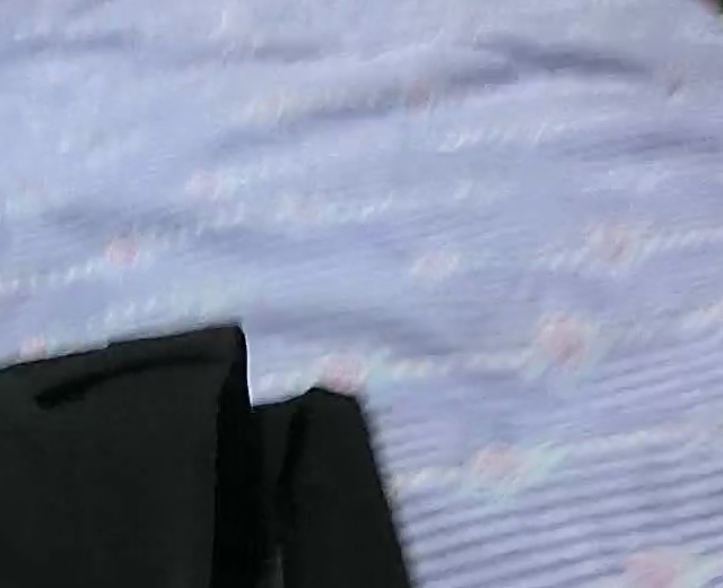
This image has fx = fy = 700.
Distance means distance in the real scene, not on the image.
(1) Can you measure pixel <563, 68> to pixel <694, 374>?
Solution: Best guess: 21.4 centimetres.
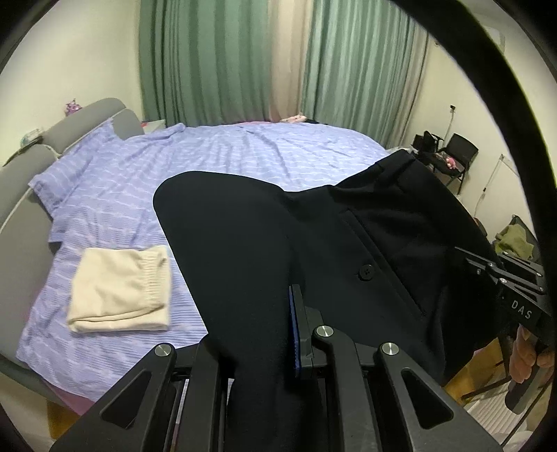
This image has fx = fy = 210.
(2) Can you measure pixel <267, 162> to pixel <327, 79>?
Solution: Best guess: 144.5 centimetres.
